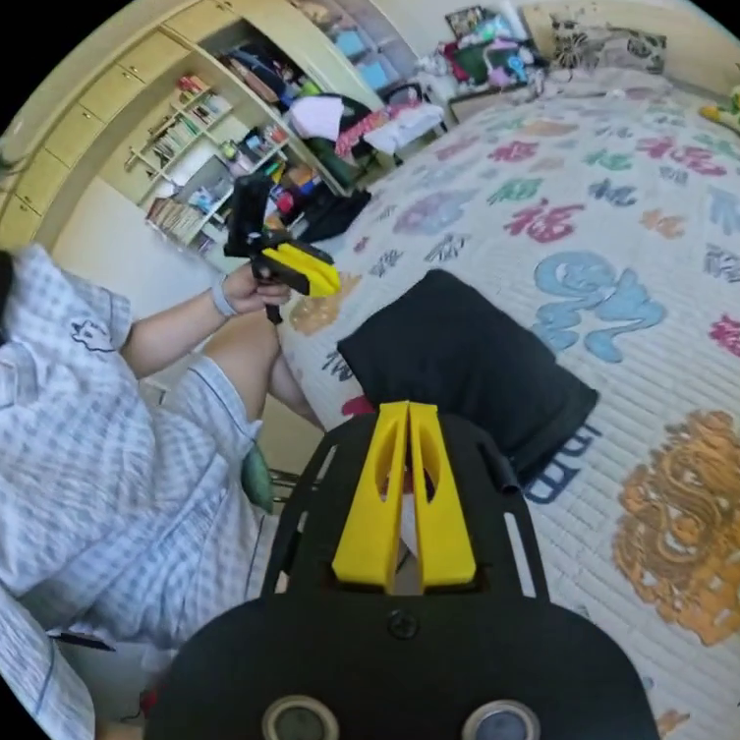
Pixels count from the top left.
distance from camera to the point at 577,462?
16.7 cm
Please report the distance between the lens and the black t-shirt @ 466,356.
26.4 cm
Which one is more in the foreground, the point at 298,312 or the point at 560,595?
the point at 560,595
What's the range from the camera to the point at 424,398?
27.6 cm
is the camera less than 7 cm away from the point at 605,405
no
